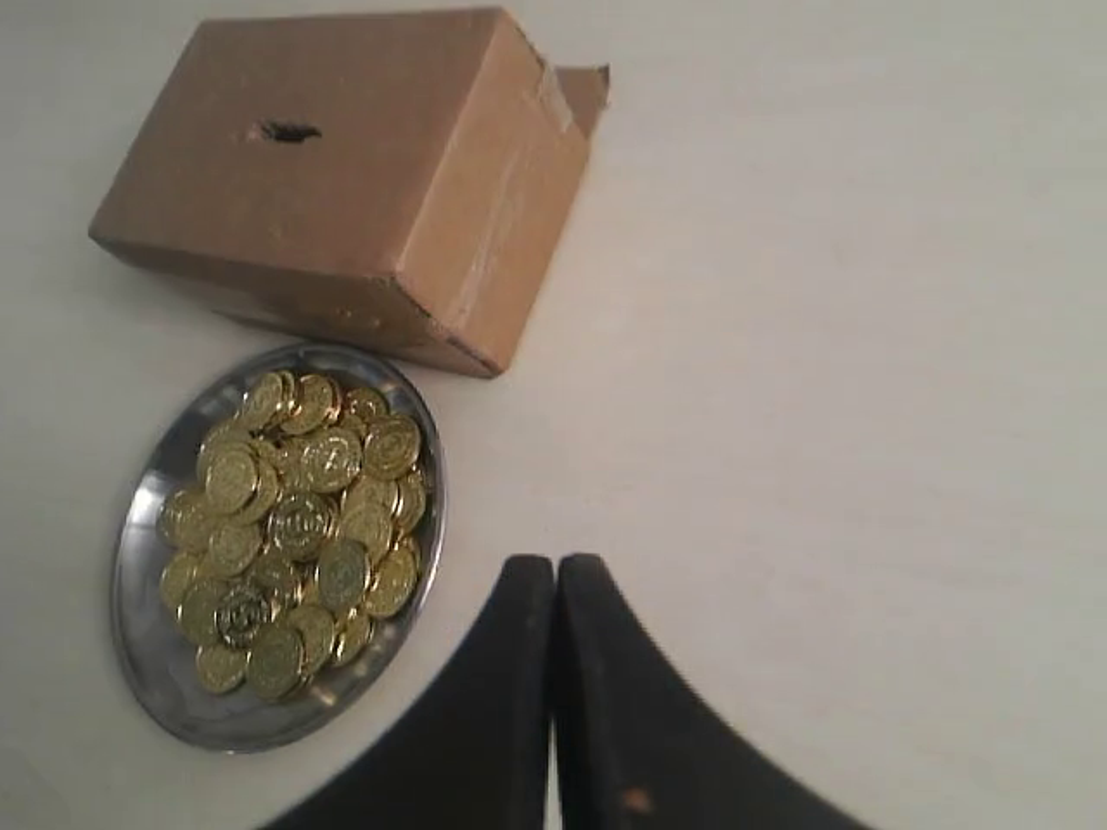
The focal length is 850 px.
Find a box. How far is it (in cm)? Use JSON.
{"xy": [346, 172], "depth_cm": 36.9}
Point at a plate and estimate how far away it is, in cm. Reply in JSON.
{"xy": [146, 664], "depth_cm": 43.8}
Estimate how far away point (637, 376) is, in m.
0.40
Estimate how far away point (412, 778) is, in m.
0.07
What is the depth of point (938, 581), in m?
0.32
